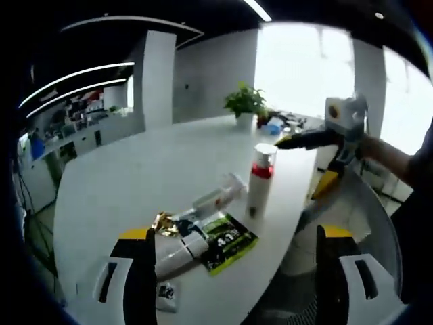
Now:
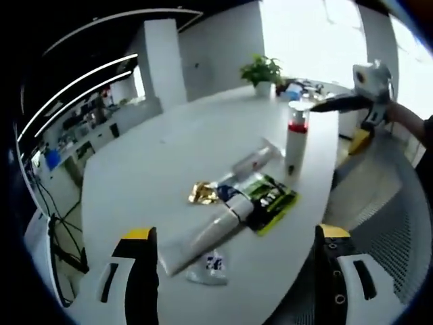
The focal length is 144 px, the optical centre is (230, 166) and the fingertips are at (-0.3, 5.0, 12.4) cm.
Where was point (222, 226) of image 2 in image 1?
[175, 260]
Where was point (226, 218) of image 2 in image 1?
[180, 254]
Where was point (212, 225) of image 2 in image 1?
[166, 258]
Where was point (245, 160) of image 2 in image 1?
[209, 196]
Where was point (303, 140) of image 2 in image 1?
[267, 183]
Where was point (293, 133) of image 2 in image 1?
[255, 177]
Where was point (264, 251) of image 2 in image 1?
[215, 289]
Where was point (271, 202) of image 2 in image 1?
[228, 243]
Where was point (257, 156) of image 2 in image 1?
[222, 192]
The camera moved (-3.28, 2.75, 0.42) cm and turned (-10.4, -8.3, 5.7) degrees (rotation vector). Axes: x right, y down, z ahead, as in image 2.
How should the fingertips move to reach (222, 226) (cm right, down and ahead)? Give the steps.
In image 1: (175, 260)
Lens distortion: too large to triangulate
Depth by eye ≈ 21.1 cm
Right of the camera ≈ -1.2 cm
Down from the camera ≈ 9.3 cm
Offset = (right, down, depth) - fingertips = (-1.2, 9.3, 21.1) - (-0.3, 5.0, 12.4) = (-0.9, 4.3, 8.7) cm
Between the fingers? no
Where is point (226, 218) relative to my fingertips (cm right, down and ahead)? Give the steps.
In image 1: (180, 254)
Lens distortion: too large to triangulate
Depth by eye ≈ 21.8 cm
Right of the camera ≈ -0.5 cm
Down from the camera ≈ 8.3 cm
Offset = (right, down, depth) - fingertips = (-0.5, 8.3, 21.8) - (-0.3, 5.0, 12.4) = (-0.2, 3.3, 9.4) cm
Between the fingers? no
